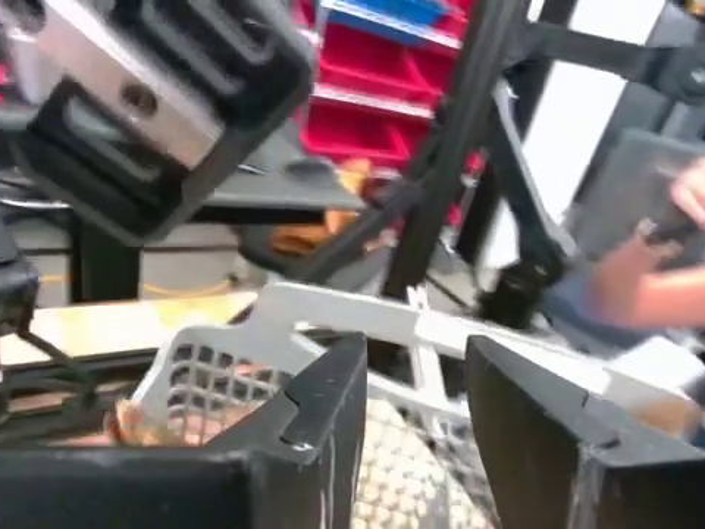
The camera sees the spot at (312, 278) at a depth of 15.5 inches.
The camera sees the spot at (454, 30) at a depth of 86.1 inches.
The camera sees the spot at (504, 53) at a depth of 14.9 inches.
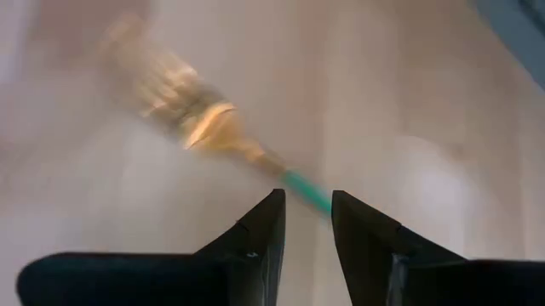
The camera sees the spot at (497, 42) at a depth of 8.0 inches.
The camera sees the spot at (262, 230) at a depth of 2.8 inches.
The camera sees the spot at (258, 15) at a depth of 6.3 inches.
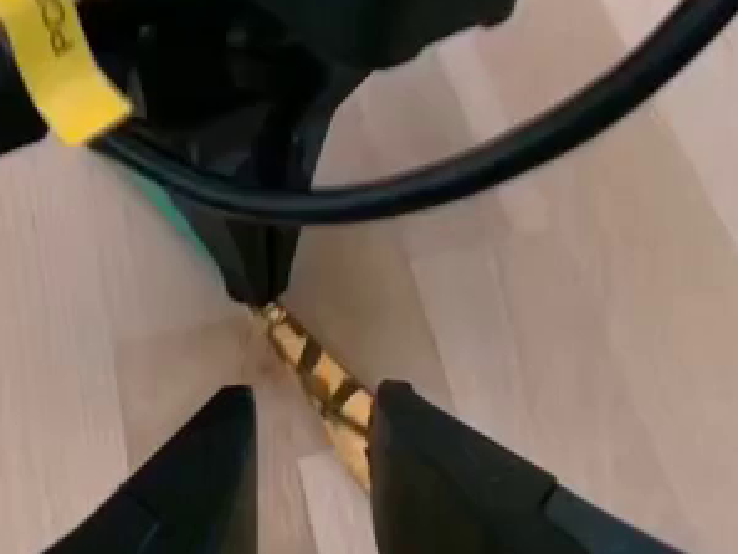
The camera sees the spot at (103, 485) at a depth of 8.6 inches.
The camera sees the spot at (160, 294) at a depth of 9.7 inches.
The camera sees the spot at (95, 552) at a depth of 2.4 inches.
